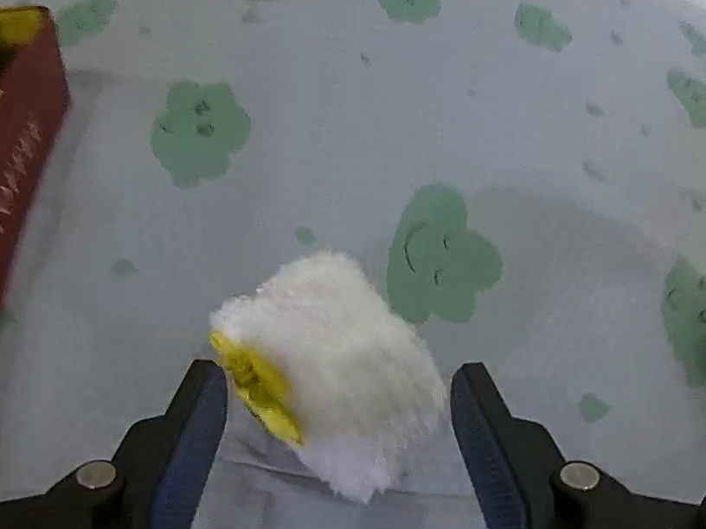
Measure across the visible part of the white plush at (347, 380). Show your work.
Actual size: about 6.3 cm
Edges: (277, 272), (401, 463)
Size in pixels = sqrt((401 - 277)^2 + (463 - 272)^2) = 228 px
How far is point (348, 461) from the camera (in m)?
0.128
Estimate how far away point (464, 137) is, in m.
0.252
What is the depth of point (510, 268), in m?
0.205
